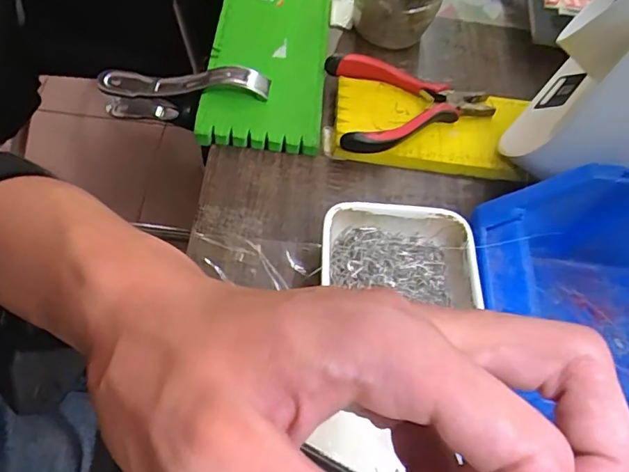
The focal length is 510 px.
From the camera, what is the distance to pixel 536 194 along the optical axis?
259mm

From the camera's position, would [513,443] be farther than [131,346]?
No

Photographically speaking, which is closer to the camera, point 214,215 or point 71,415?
point 214,215

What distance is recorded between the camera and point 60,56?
0.698m

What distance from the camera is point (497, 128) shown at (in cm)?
34.1

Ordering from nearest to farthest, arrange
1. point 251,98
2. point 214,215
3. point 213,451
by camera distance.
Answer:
point 213,451 → point 214,215 → point 251,98

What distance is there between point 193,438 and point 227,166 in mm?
242

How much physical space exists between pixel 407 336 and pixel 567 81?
312 mm

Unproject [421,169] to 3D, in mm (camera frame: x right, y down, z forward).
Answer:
(70, -44, 331)

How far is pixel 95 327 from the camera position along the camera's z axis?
0.140 m

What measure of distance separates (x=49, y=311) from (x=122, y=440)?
0.216 feet

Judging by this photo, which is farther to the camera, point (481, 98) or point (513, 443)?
point (481, 98)

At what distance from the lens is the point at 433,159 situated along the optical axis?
32.6 cm

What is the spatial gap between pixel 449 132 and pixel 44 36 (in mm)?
595

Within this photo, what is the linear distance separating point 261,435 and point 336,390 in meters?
0.020

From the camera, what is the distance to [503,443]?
105 millimetres

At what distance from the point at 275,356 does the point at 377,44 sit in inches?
13.30

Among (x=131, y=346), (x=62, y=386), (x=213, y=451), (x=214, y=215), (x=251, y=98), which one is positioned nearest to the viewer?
(x=213, y=451)

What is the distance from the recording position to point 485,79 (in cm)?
39.2

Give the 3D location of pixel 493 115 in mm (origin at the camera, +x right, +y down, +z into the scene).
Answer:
(122, -82, 345)

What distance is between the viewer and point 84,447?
32.9 centimetres

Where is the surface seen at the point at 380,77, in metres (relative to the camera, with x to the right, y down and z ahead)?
(0.047, -0.111, 0.354)

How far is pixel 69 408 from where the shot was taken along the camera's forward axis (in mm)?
339
